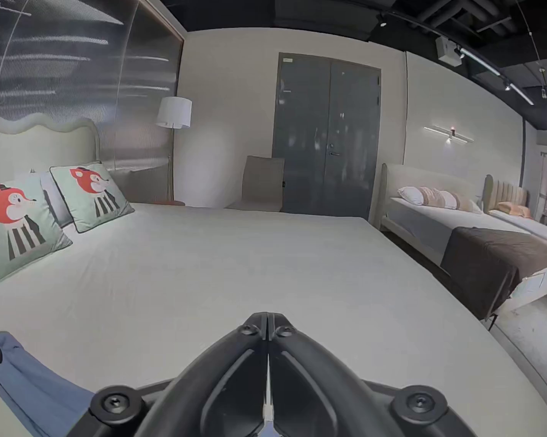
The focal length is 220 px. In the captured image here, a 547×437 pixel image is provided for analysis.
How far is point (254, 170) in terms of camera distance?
1.99 meters

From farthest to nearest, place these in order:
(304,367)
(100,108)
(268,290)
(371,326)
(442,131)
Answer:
(442,131) > (100,108) > (268,290) > (371,326) > (304,367)

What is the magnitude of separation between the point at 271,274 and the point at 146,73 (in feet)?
8.24

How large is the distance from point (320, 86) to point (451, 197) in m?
2.32

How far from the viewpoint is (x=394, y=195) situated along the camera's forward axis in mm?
2610

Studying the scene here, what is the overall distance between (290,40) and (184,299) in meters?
3.24

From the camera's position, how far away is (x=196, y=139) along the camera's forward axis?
8.719ft

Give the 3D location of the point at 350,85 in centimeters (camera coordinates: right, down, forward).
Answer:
(104.3, -181.5, 248.3)

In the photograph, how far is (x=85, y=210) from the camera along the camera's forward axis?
803mm

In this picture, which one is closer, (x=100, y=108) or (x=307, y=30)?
(x=100, y=108)

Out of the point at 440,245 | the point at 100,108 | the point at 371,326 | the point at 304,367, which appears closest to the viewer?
the point at 304,367

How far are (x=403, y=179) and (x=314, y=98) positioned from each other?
5.292 feet

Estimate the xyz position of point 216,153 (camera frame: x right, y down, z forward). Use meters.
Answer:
(-0.753, -0.860, 2.713)

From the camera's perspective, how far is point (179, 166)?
2725 mm

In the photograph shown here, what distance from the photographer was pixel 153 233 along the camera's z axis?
0.85 meters

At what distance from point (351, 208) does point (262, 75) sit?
219.9 centimetres

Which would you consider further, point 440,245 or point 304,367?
point 440,245

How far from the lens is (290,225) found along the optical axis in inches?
42.99

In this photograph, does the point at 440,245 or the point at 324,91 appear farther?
the point at 324,91

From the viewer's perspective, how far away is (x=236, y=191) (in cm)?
284.9

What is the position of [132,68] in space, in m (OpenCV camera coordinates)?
(-1.393, -1.497, 1.517)

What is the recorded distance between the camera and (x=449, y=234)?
141.8cm

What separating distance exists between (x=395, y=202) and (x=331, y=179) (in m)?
0.90
